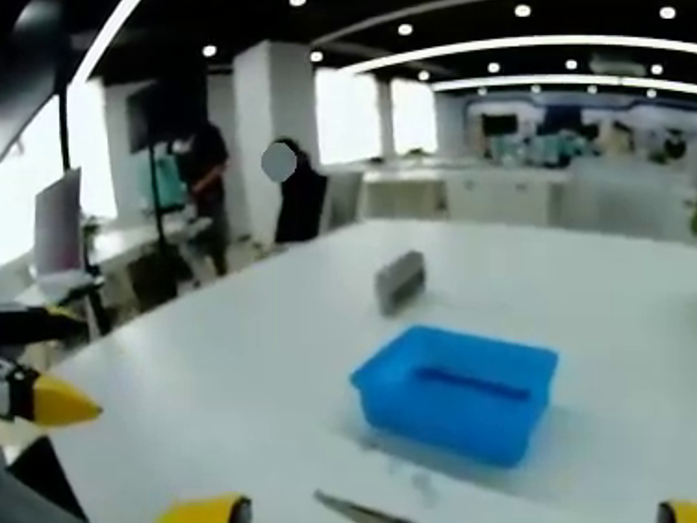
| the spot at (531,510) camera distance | 22 cm |
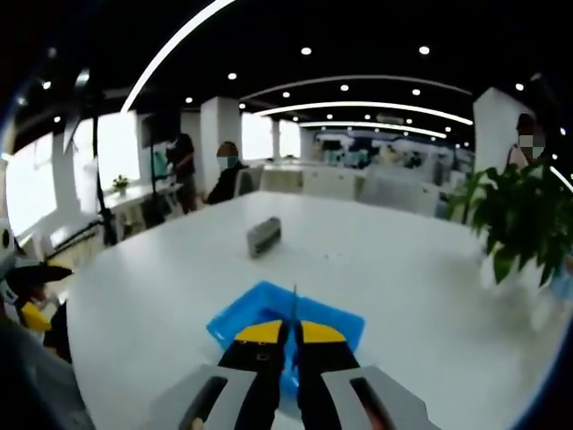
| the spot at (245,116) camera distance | 456 cm |
